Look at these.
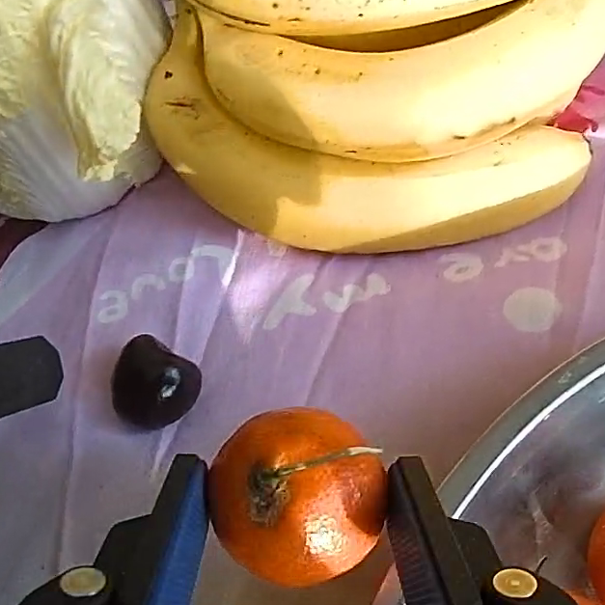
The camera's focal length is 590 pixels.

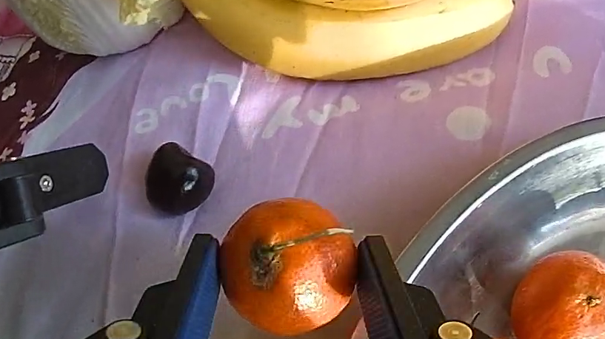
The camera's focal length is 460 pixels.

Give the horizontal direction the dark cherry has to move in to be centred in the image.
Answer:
right
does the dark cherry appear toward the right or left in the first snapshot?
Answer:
left
